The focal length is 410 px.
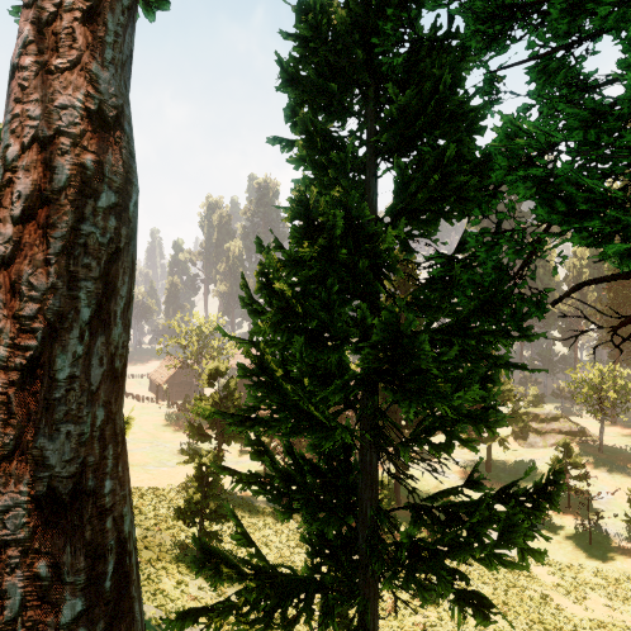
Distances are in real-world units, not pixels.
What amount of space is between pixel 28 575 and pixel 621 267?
7.18 m

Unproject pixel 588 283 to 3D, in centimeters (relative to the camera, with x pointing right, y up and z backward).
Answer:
(620, 75, -970)

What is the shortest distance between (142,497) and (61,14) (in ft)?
105

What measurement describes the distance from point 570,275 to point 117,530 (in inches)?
3679

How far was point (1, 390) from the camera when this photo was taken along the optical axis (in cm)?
319

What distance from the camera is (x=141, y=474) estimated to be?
37298 millimetres

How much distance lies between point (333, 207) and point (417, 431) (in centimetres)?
616

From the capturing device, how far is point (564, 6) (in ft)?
24.4

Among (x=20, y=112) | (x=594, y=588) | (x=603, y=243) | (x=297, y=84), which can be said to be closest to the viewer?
(x=20, y=112)

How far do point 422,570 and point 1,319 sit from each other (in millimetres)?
7833

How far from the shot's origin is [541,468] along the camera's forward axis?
1850 inches

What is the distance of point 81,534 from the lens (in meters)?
3.42

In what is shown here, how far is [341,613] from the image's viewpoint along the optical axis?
1986 centimetres

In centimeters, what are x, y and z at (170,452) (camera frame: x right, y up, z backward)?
(-1672, -1571, -4572)

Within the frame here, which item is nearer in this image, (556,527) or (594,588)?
(594,588)

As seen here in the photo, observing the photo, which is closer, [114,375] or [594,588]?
[114,375]

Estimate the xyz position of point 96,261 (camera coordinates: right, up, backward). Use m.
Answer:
(-2.05, 0.51, -3.65)

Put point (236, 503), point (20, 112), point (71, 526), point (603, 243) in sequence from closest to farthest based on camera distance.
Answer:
point (71, 526) → point (20, 112) → point (603, 243) → point (236, 503)

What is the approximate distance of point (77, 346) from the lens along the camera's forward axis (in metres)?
3.50

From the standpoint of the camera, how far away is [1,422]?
3.17 metres

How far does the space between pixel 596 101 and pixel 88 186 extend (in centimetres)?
801

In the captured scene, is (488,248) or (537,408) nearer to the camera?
(488,248)

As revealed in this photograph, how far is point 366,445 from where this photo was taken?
390 inches
